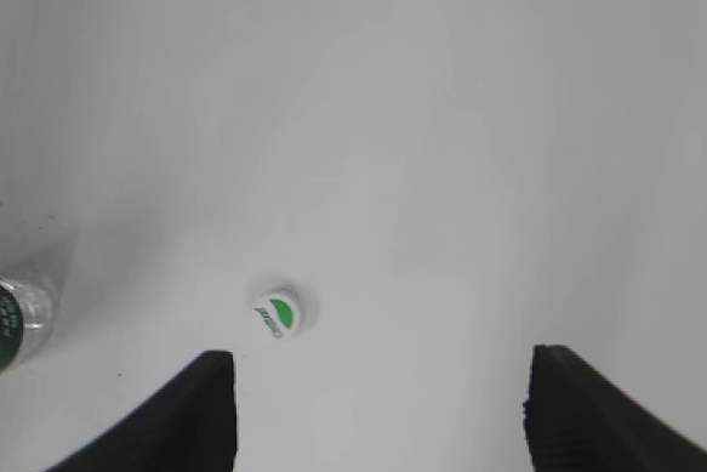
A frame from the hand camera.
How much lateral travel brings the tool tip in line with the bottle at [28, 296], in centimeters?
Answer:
left 21.0
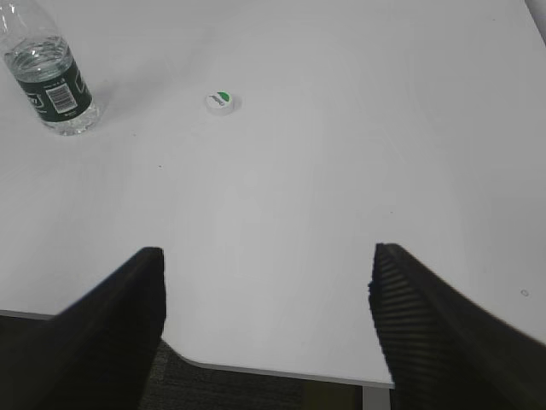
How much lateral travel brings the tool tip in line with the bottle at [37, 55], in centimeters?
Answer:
left 21.2
